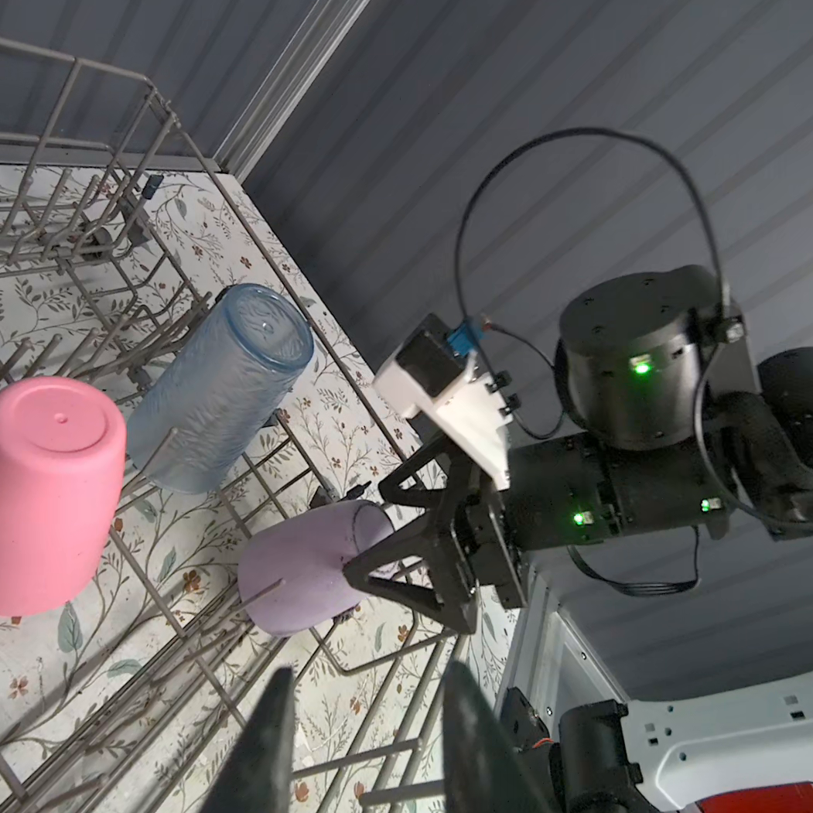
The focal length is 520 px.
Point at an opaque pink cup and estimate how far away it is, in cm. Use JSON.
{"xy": [40, 470], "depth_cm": 23.0}
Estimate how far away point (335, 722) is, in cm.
43.1
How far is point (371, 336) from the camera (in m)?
0.791
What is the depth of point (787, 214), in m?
0.539
